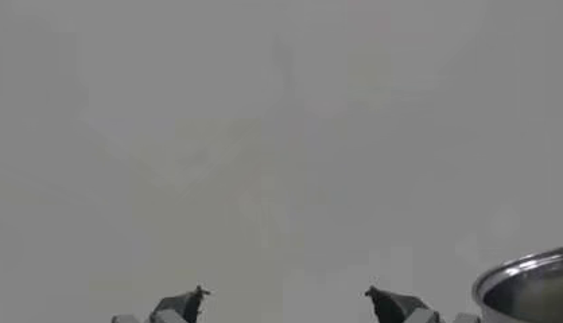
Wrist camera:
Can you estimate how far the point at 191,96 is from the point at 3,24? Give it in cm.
around 29.5 centimetres
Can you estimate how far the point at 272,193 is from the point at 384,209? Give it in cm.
around 16.0 centimetres
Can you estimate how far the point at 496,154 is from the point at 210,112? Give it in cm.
around 40.4 centimetres
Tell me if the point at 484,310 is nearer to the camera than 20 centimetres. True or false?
false
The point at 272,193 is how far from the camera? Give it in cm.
around 63.2 centimetres
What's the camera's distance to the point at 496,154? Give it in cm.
around 63.0 centimetres
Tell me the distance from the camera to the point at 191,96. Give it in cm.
around 63.6 centimetres
